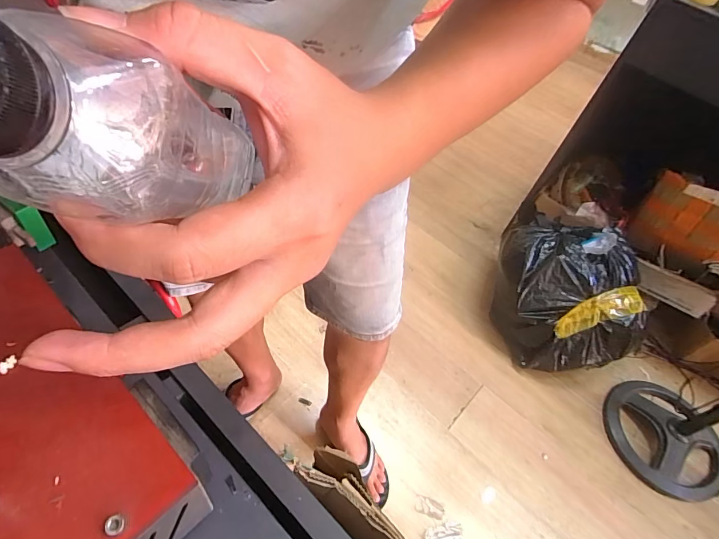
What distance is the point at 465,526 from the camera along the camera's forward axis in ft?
3.064

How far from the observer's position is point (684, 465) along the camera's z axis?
3.604ft

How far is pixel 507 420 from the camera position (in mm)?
1136

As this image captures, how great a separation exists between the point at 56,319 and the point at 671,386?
61.32 inches

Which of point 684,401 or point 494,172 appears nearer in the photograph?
point 684,401

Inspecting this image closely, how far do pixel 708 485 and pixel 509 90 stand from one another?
1.308 m

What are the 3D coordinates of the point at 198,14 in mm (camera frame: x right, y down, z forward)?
(-54, -84, 137)

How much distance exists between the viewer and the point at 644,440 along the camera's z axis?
113.1cm

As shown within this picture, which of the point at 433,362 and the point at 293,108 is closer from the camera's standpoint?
the point at 293,108

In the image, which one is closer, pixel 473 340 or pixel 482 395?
pixel 482 395

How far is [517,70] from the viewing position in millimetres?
285

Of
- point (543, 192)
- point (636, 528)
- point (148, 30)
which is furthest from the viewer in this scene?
point (543, 192)

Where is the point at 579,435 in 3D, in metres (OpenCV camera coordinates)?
(0.589, 0.454, 1.121)

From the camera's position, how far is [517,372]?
1.249m

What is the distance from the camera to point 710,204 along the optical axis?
1202 mm

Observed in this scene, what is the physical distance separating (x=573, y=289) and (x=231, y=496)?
45.09 inches

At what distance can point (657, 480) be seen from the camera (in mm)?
1074

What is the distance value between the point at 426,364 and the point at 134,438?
1.111 meters

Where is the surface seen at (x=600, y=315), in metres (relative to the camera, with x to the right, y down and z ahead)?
(0.652, 0.133, 1.162)

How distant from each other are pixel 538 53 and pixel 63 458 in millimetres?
351

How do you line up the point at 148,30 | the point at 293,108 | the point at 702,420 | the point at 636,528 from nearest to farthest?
the point at 148,30
the point at 293,108
the point at 636,528
the point at 702,420

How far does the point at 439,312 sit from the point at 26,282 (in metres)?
1.239

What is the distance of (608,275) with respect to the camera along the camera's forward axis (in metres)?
1.163
